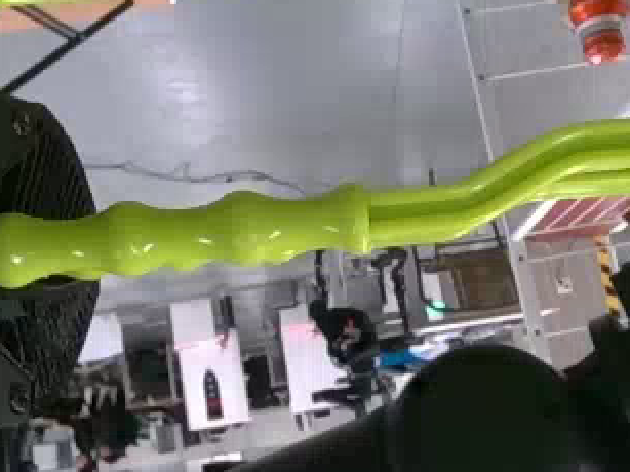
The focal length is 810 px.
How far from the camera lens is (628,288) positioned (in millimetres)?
310

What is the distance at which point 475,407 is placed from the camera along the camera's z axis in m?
0.290

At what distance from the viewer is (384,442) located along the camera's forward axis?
11.95 inches

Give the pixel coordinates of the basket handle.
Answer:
(241,226)

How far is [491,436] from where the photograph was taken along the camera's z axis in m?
0.284

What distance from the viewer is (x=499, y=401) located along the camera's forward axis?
28.9 cm
